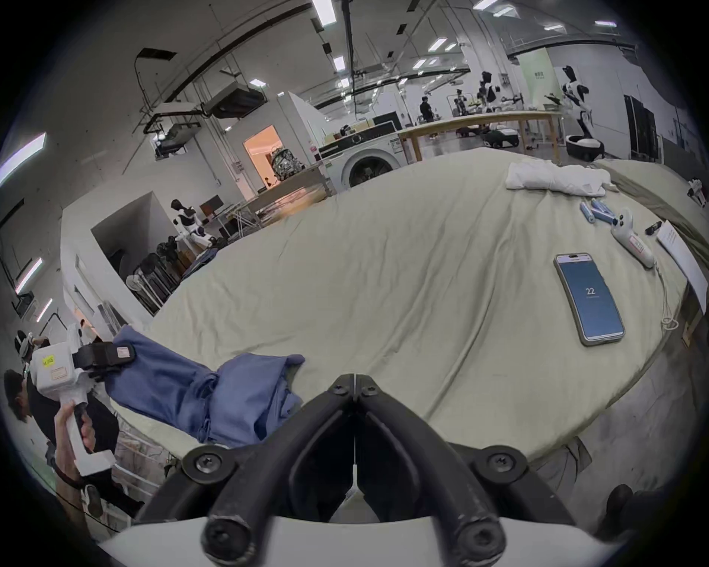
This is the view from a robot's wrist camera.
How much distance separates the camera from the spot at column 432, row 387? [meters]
Roughly 0.204 m from the viewpoint.
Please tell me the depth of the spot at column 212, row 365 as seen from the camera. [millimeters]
366 mm.
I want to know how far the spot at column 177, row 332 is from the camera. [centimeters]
It's about 56.2 cm away.
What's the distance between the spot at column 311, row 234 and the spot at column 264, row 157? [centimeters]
I get 685.4 cm.
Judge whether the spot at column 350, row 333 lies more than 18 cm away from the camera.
yes
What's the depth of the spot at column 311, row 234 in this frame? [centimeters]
Somewhere near 68.1 cm.
